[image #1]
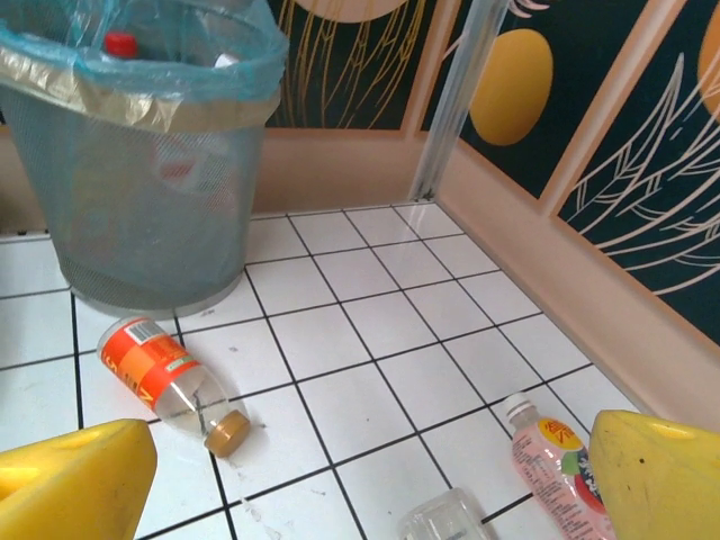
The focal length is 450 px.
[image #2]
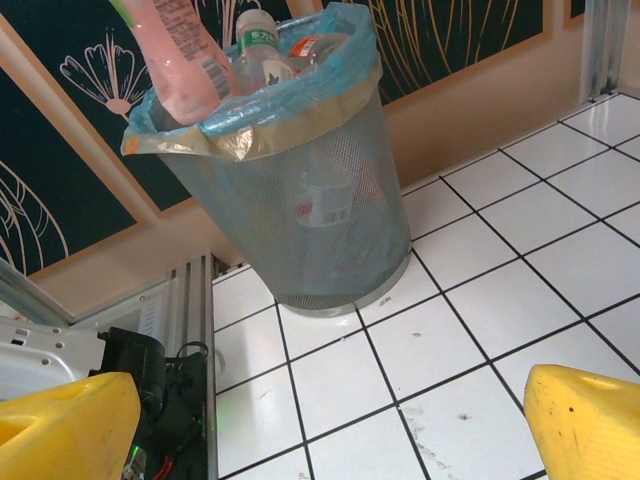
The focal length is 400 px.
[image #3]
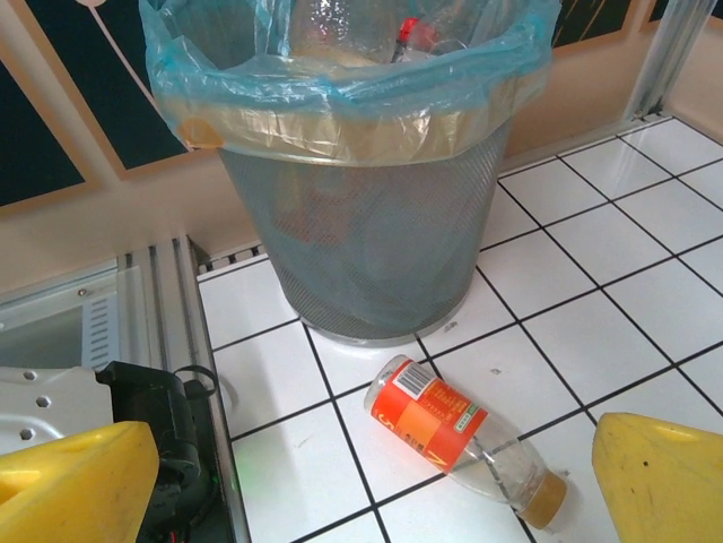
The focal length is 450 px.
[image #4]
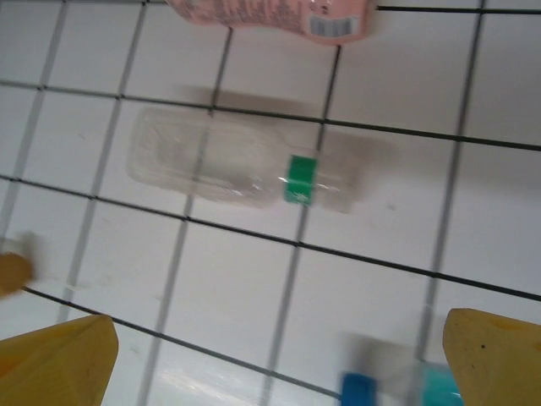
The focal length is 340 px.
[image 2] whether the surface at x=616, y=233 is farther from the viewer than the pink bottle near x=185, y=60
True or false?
True
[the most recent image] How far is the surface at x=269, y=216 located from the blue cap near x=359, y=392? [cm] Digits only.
13.6
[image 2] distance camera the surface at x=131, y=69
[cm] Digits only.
50.7
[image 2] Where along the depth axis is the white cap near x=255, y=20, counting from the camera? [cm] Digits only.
31.8
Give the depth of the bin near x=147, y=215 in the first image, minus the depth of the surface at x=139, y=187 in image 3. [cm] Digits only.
-9.0
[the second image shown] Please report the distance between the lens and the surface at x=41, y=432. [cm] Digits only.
6.5
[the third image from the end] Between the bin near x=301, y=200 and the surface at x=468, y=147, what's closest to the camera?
bin near x=301, y=200
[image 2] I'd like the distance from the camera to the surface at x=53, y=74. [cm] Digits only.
49.0
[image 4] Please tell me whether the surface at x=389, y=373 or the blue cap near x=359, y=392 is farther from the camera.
surface at x=389, y=373
